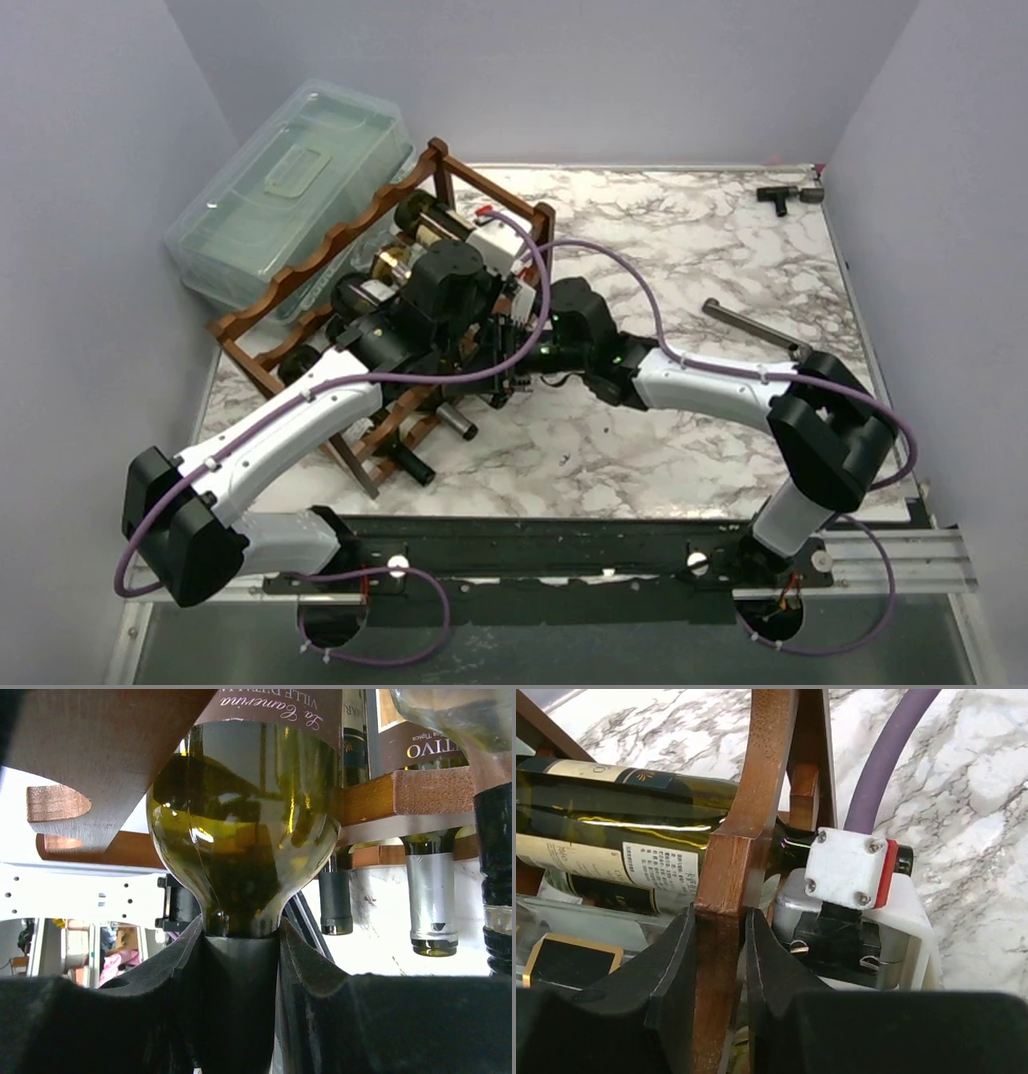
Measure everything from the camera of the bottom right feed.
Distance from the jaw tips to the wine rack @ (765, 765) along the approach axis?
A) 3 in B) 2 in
B)
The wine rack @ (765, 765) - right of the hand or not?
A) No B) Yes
B)
